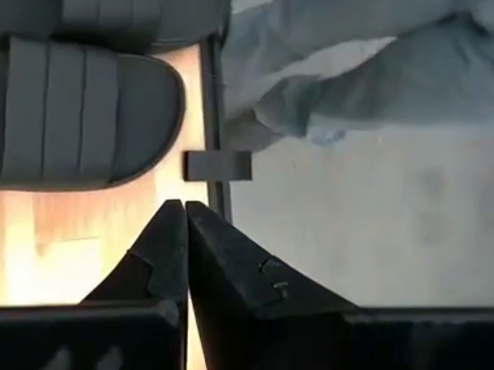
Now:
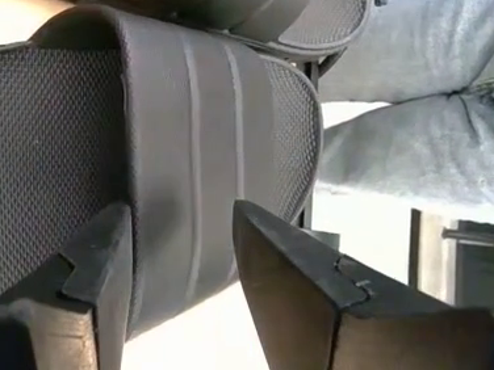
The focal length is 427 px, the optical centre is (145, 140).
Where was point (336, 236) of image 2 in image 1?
[248, 155]
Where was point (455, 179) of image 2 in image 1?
[458, 101]
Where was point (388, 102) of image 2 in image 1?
[395, 37]
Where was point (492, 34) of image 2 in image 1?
out of view
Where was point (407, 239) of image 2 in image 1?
out of view
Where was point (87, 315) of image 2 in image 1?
on the gripper
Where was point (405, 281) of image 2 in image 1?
out of view
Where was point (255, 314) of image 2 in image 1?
on the gripper
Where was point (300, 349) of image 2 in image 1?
on the gripper
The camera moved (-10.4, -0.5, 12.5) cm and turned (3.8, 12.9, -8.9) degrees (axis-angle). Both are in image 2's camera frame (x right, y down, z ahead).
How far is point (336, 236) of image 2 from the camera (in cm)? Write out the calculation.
Same point in image 1: (248, 155)
Lens distortion: small
Corrected for the turn = (248, 155) rotated by (-3.8, -12.9, 8.9) degrees = (145, 191)
Disparity in x = 145 - 336 = -191 px
Pixels from centre = 145 - 145 = 0 px
Depth = (focal length · move right - pixels from centre · move ahead) / disparity = (427 · (-10.4) - 0 · 12.5) / (-191) = (-4440.8 - 0) / (-191) = -4440.8 / (-191) = 23.3 cm
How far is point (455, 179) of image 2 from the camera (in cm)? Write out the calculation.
Same point in image 1: (458, 101)
Lens distortion: small
Corrected for the turn = (458, 101) rotated by (-3.8, -12.9, 8.9) degrees = (329, 168)
Disparity in x = 329 - 455 = -126 px
Pixels from centre = 329 - 145 = 184 px
Depth = (focal length · move right - pixels from centre · move ahead) / disparity = (427 · (-10.4) - 184 · 12.5) / (-126) = (-4440.8 - 2300) / (-126) = -6740.8 / (-126) = 53.5 cm
